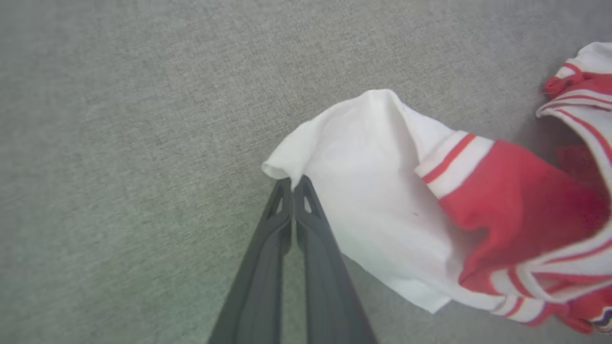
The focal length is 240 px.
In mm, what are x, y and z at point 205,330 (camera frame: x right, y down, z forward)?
(-45, 76, 104)

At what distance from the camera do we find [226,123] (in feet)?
0.411

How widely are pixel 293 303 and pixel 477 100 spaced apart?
161 millimetres

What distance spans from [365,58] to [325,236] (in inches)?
4.61

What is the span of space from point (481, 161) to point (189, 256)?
0.145 m

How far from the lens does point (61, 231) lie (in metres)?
0.106

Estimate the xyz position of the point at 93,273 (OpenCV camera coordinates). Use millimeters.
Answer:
(-97, 51, 103)

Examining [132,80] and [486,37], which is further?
[486,37]

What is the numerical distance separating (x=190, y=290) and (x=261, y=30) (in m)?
0.147

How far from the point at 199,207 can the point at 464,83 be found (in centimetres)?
17.4

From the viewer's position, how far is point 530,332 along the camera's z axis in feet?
0.423

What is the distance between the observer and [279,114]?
0.129 metres

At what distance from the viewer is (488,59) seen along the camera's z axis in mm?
154

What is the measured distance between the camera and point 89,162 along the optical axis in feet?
0.374

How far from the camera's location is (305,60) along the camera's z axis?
0.455 feet

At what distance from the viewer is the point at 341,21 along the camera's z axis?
148 millimetres

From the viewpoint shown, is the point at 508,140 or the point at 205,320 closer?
the point at 205,320

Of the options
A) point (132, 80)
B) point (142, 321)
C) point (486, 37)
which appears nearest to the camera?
point (142, 321)

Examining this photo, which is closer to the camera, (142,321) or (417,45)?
(142,321)

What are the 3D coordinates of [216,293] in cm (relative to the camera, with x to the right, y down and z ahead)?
(-4.1, 6.0, 10.7)

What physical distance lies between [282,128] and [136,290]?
10.4 cm

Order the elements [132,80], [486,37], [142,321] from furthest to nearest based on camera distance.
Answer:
[486,37], [132,80], [142,321]

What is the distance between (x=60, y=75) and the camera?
124mm
